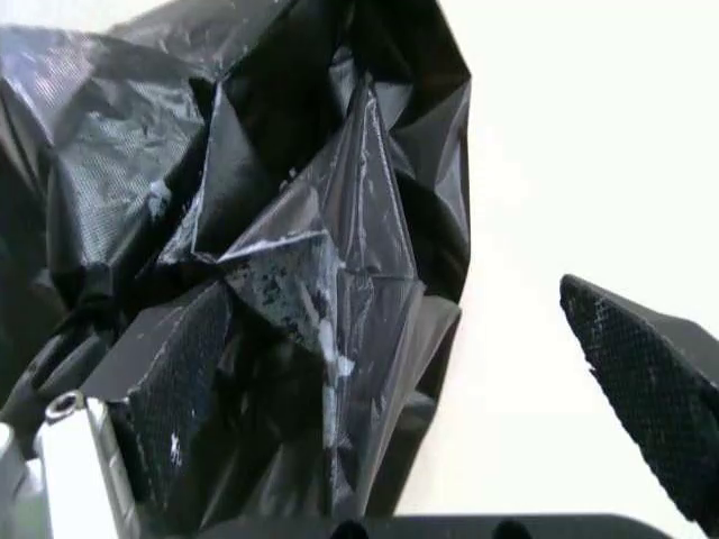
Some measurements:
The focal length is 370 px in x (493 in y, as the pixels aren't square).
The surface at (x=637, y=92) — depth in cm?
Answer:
Looks like 29.7 cm.
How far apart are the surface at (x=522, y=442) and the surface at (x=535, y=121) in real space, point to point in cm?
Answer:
20.7 cm or so.
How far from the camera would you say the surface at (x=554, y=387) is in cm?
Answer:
Around 31.5 cm.
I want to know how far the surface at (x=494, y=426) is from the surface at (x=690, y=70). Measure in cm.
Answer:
About 27.4 cm, straight-line.
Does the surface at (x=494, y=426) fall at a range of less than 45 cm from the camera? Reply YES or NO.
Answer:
YES
